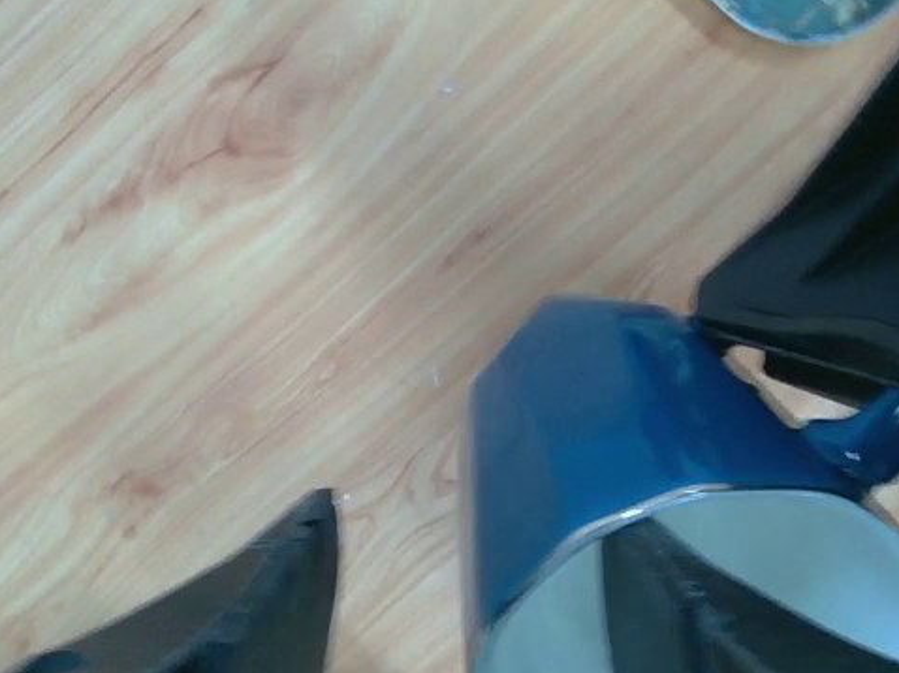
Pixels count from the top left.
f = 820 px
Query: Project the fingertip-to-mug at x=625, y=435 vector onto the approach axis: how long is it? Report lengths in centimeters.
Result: 0.7 cm
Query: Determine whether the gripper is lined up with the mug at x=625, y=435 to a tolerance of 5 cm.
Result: yes
